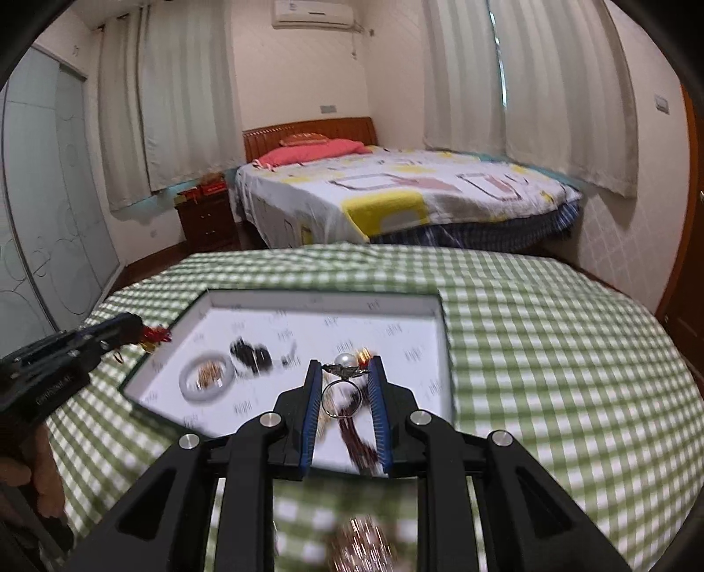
Depth reading at the point at x=467, y=409?
A) 0.21 m
B) 1.04 m
C) 0.36 m
D) 0.61 m
A)
Determine whether the point at x=536, y=116 is positioned at a distance of less than 0.5 m from the camera.
A) Yes
B) No
B)
If I'm looking through this camera, how far away is the point at x=201, y=204?
A) 1.07 m
B) 1.85 m
C) 0.36 m
D) 0.62 m
B)
Please determine how far apart the point at x=212, y=278 and the point at x=536, y=116 are.
A) 0.31 m
B) 0.98 m
C) 0.55 m
D) 1.74 m
D)
Which is closest to the camera between the point at x=212, y=278 and the point at x=173, y=241?
A) the point at x=173, y=241
B) the point at x=212, y=278
B)
Checking: how far is the point at x=308, y=523 from my camera right now?
A) 0.14 m
B) 0.07 m
A)
